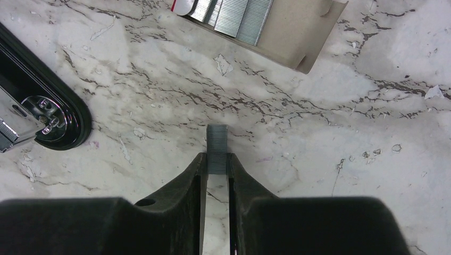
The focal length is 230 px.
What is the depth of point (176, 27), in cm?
12.6
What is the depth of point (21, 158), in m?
0.159
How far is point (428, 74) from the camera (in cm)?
12.9
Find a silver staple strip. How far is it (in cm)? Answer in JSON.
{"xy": [257, 10], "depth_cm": 11.7}
